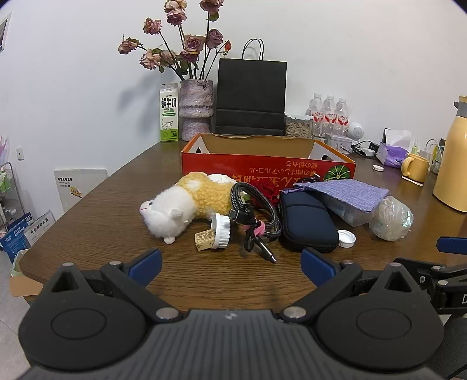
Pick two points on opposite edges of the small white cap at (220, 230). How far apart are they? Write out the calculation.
Actual size: about 3.6 cm
Edges: (220, 215), (220, 248)
Apparent size = 248 - 215 = 33 px
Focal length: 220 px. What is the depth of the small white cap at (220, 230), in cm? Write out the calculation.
Distance from the camera = focal length * actual size / apparent size = 220 * 3.6 / 33 = 24.0 cm
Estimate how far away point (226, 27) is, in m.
0.703
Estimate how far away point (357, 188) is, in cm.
30.6
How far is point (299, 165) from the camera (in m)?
0.365
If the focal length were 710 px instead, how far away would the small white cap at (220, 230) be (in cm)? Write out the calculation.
Distance from the camera = focal length * actual size / apparent size = 710 * 3.6 / 33 = 77.5 cm
